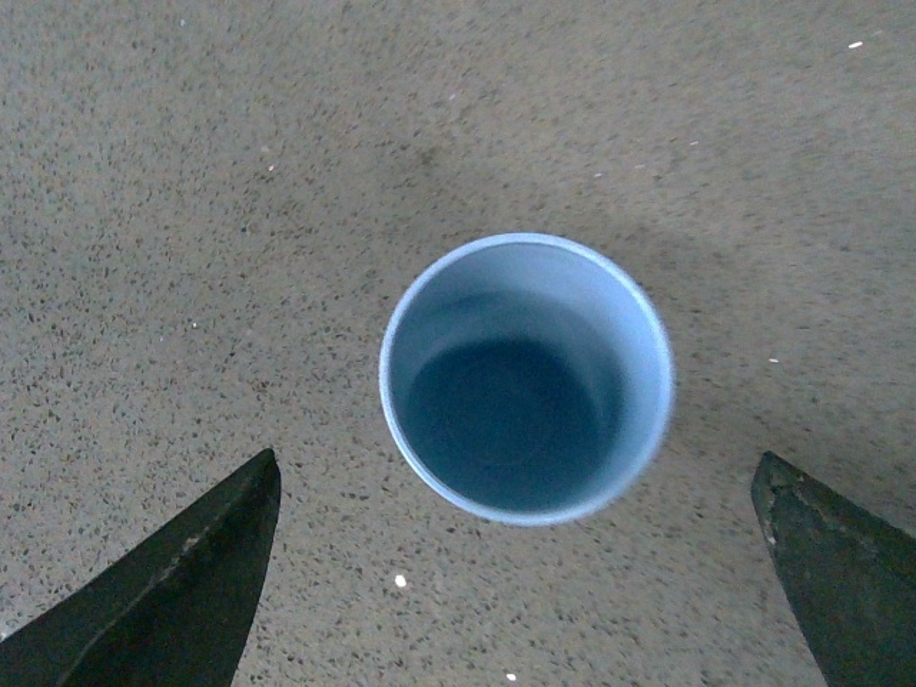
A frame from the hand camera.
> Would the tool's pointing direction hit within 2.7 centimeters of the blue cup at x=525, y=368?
no
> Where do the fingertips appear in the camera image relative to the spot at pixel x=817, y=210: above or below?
below
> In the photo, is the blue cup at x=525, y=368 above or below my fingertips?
above
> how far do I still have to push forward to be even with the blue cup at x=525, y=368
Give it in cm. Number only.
13.6
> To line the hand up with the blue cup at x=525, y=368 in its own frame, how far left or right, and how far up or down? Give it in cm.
2.1 right / 6.2 down
